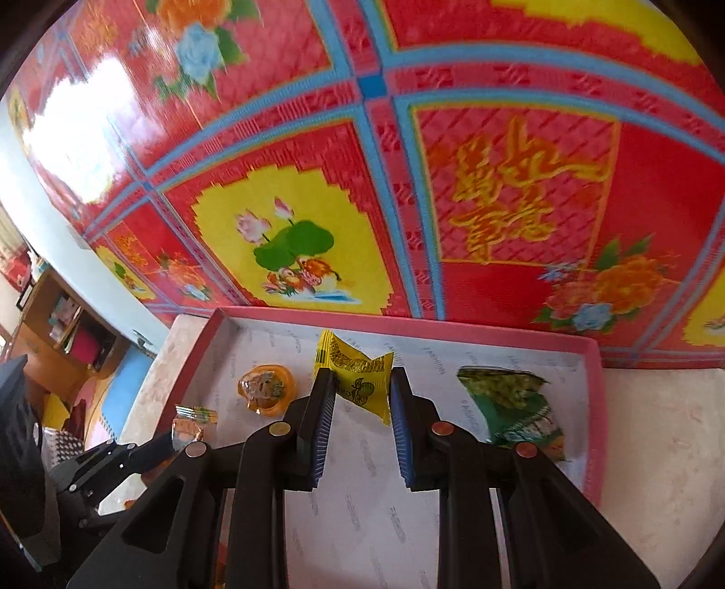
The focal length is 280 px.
The surface at 438,218 and the surface at 339,517: which is further from the camera? Tell me briefly.
The more distant is the surface at 339,517.
Looking at this photo, is the surface at 453,130 or the surface at 142,423 farther from where the picture was taken? Tell me briefly.
It's the surface at 142,423.
Which has the lower depth value, the surface at 172,195 or the surface at 252,119? Tell me briefly.
Should be the surface at 252,119.
What is the distance between the camera and the surface at 267,438? Tell me briefly.
Approximately 7.2cm.
I want to know how far the surface at 453,130 is from the surface at 252,119. Tell me briefly.
About 7.0cm, straight-line.
